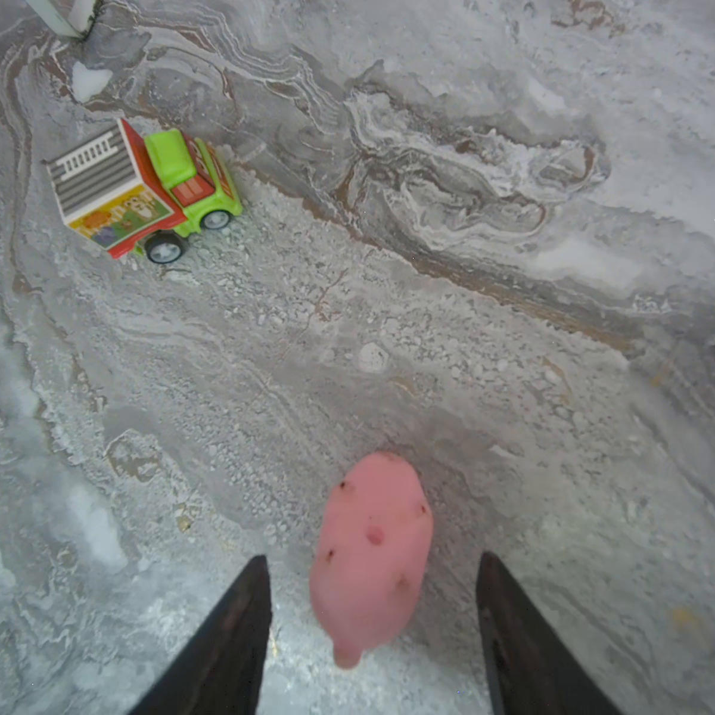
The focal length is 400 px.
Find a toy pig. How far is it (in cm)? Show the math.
Position in the image: (369, 564)
Endpoints: (317, 549), (423, 573)
Span in the image = sqrt((423 - 317)^2 + (573 - 549)^2) = 109 px
Real span: about 2.8 cm
Depth = focal length * real span / span in the image = 400 * 2.8 / 109 = 10.3 cm
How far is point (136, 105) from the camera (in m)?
0.177
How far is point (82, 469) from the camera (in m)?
0.150
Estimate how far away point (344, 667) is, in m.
0.101
